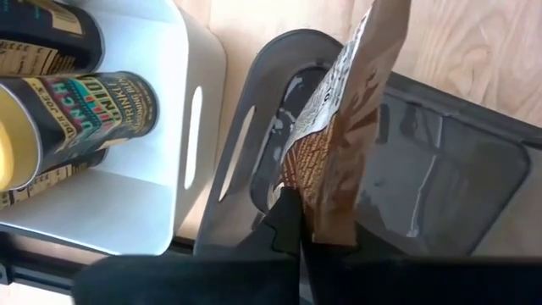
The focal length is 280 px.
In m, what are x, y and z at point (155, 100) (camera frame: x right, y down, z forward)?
(-0.087, -0.040, 0.201)

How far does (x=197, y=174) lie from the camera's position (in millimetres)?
175

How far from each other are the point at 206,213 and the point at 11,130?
0.284 ft

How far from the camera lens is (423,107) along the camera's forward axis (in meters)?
0.183

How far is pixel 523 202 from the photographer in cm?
19.0

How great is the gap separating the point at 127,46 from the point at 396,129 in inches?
7.88

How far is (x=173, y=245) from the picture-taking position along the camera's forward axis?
0.230 metres

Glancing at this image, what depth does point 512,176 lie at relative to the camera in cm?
18.6

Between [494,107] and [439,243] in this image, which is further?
[439,243]

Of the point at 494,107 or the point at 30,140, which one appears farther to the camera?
the point at 494,107

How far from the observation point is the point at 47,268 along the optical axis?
0.258 m

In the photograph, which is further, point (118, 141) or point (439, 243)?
point (439, 243)

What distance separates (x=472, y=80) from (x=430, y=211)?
0.308ft

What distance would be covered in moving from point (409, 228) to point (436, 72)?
11.3 centimetres

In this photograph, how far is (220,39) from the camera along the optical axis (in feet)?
0.621

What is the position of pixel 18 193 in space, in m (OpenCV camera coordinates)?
(-0.149, 0.022, 0.158)

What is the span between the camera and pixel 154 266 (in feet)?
0.113

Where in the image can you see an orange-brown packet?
[347, 127]
